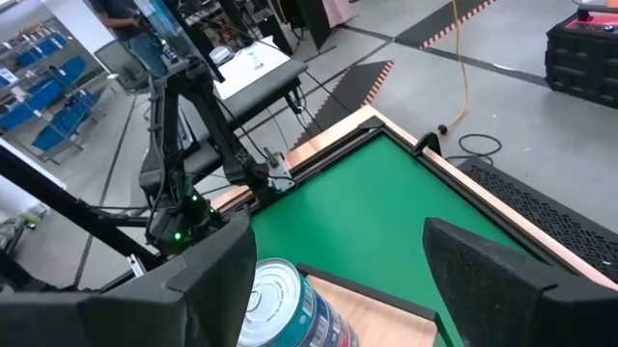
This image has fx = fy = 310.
### What's the distance from my viewpoint to the spot at (552,182)? Tell me briefly.
The depth of the spot at (552,182) is 1.42 m.

### Depth to the spot at (37,87), please. Tell me briefly.
The depth of the spot at (37,87) is 4.45 m.

### From this vantage point, how far off is the spot at (98,119)? Tell me briefly.
The range from the camera to the spot at (98,119) is 5.64 m.

### the depth at the spot at (430,190)? Tell me briefly.
The distance from the camera to the spot at (430,190) is 0.67 m.

